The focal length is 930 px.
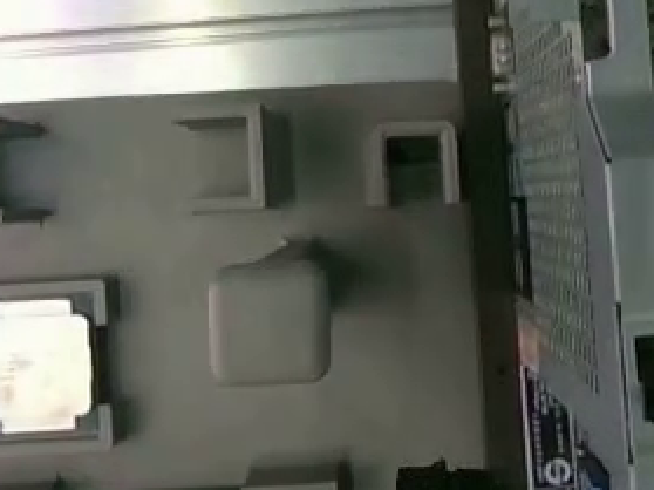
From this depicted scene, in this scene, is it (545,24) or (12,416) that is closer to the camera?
(545,24)

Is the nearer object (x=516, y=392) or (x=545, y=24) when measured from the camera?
(x=545, y=24)

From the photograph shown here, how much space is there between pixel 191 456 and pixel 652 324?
0.735 ft

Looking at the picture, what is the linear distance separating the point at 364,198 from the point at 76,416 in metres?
0.14

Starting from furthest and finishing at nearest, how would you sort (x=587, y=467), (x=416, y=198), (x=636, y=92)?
(x=416, y=198)
(x=587, y=467)
(x=636, y=92)

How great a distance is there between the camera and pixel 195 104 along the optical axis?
1.211 feet

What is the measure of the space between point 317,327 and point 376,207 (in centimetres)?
14.1

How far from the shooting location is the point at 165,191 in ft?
1.22

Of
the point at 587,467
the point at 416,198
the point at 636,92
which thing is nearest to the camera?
the point at 636,92

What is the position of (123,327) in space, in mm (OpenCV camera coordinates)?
(-79, 31, 375)

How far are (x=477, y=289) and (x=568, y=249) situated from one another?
0.367 ft

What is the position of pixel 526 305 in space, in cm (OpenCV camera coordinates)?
(7.2, 2.2, 33.2)

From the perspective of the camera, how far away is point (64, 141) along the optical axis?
373 millimetres

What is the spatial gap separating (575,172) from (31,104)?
232mm

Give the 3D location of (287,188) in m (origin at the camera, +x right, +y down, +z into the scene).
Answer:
(-0.015, -0.023, 0.369)

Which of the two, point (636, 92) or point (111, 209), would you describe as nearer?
point (636, 92)

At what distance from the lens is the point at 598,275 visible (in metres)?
0.22

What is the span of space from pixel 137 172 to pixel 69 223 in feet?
0.11

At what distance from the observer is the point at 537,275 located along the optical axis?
30.6 centimetres

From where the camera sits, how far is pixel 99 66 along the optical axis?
37.6 centimetres

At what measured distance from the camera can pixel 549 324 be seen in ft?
0.96

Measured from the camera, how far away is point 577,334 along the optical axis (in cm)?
25.1

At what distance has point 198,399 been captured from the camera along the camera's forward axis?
0.38m
